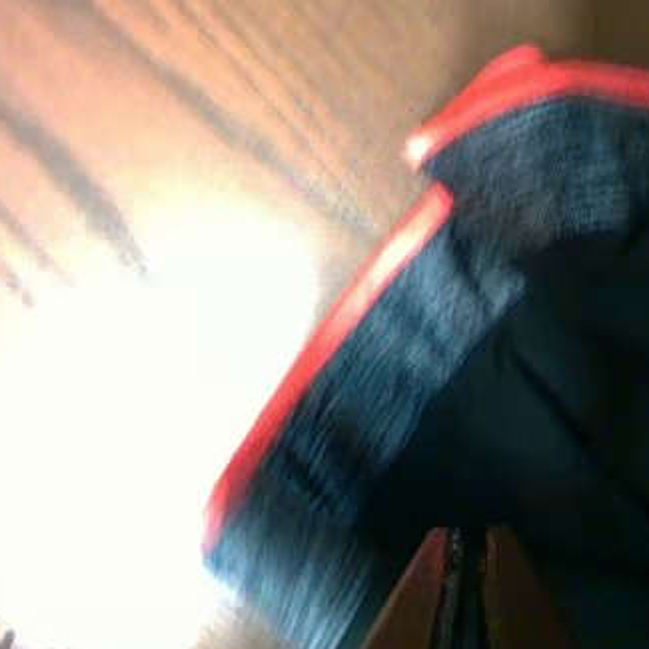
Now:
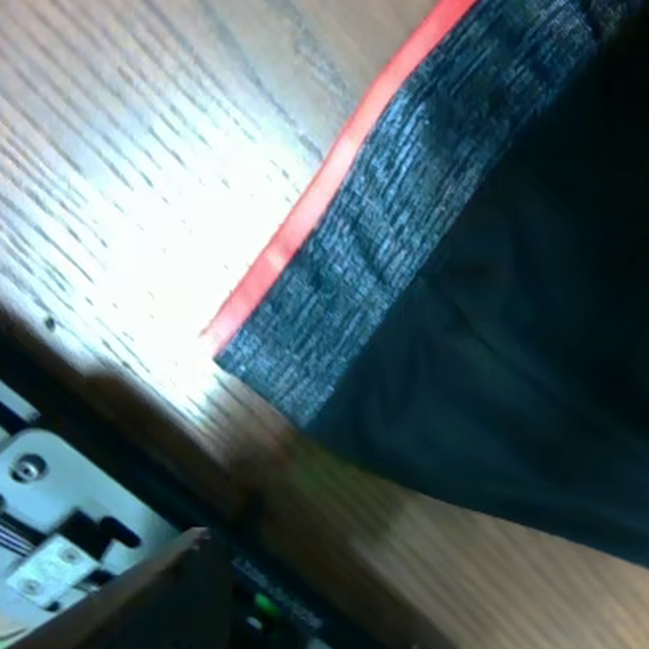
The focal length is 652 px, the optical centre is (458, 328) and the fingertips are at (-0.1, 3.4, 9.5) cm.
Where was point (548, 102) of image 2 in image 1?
[444, 381]
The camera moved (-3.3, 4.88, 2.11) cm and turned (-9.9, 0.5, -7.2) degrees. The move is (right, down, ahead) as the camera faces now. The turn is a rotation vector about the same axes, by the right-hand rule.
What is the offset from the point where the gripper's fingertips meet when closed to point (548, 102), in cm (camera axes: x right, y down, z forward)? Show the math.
Match in image 1: (444, 381)
Lens distortion: small
Corrected for the turn = (444, 381) rotated by (9.9, -0.5, 7.2) degrees = (439, 266)
Shift in y = 266 - 102 = 164 px
Pixels from centre = 266 - 328 = -62 px
Depth = (focal length · move down - pixels from centre · move ahead) / shift = (652 · 4.88 - (-62) · 2.11) / 164 = (3181.76 - (-130.82)) / 164 = 3312.58 / 164 = 20.2 cm
Right of the camera = (x - centre x) · depth / focal length = (548 - 458) · 20.2 / 652 = 2.8 cm
Down from the camera = (y - centre y) · depth / focal length = (102 - 328) · 20.2 / 652 = -7.0 cm
From the fingertips = (right, down, depth) - fingertips = (2.8, -7.0, 20.2) - (-0.1, 3.4, 9.5) = (2.9, -10.4, 10.7) cm
Would closing now pinch that exact spot? no
